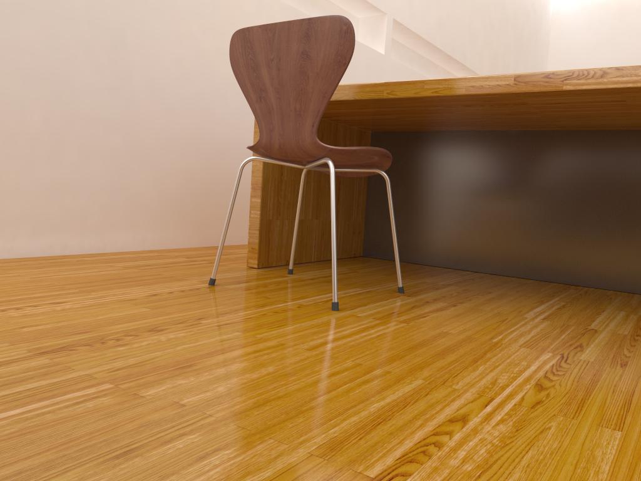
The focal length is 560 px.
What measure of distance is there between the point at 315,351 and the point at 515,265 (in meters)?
1.39

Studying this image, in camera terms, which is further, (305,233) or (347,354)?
(305,233)

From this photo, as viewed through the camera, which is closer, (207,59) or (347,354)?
(347,354)

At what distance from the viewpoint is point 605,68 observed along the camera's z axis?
129 cm

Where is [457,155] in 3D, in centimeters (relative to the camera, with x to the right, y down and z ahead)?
(55, -34, 224)

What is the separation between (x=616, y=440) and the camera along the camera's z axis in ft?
2.21

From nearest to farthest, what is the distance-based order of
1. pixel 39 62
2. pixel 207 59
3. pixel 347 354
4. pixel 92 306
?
pixel 347 354, pixel 92 306, pixel 39 62, pixel 207 59

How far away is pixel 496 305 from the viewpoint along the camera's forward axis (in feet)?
4.99

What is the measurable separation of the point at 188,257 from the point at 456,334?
1222 mm

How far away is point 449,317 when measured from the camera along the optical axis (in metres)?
1.33

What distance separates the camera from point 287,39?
136 cm

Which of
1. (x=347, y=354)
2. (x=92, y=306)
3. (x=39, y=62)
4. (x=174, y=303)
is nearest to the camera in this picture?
(x=347, y=354)

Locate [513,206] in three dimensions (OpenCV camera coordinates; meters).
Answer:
(0.74, -0.13, 2.13)

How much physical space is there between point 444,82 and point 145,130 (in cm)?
121

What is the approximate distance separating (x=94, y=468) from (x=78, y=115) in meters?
1.66

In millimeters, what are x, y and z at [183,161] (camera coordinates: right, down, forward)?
(-578, -331, 2337)

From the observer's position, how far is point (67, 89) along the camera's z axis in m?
1.88

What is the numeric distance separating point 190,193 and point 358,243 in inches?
30.2

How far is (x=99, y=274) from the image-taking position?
1.59 m

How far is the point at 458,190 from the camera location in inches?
88.3

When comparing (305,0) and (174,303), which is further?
(305,0)

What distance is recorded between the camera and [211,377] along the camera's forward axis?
802mm

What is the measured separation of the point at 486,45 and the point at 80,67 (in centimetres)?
432
